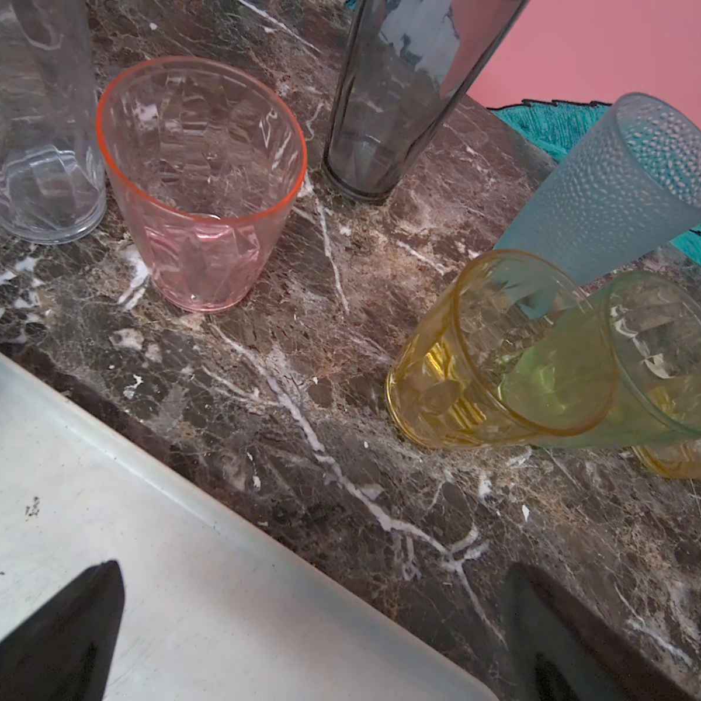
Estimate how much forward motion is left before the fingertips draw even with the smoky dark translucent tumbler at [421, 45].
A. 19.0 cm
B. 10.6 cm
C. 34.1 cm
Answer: A.
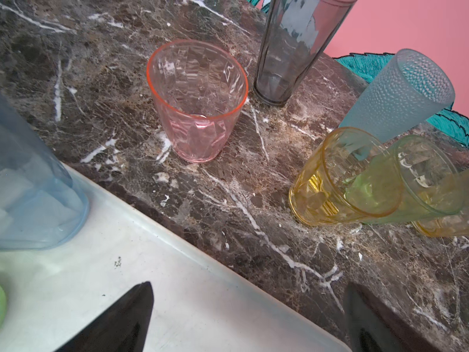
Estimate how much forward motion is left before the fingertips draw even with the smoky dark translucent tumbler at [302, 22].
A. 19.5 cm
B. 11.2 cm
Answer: A.
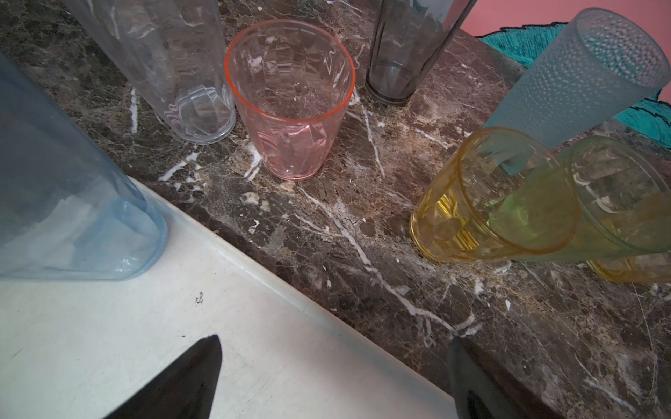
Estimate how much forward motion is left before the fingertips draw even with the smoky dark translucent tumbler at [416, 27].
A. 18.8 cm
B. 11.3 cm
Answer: A.
